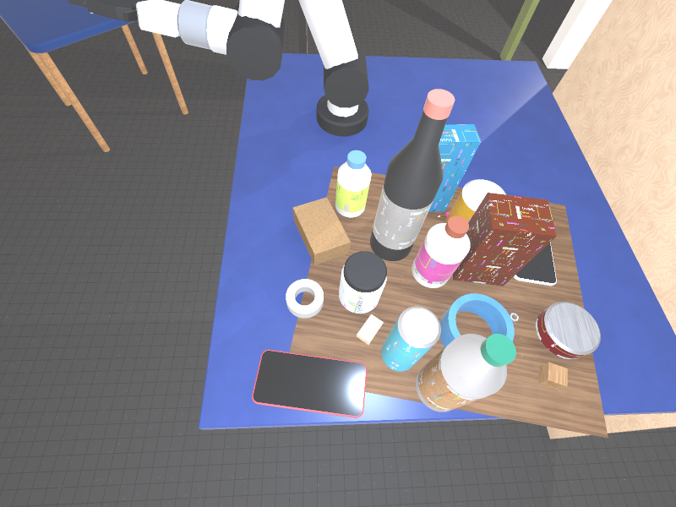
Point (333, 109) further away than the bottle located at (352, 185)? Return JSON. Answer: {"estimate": true}
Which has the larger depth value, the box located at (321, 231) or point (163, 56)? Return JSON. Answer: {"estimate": "point (163, 56)"}
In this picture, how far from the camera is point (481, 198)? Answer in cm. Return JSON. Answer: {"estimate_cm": 57.7}
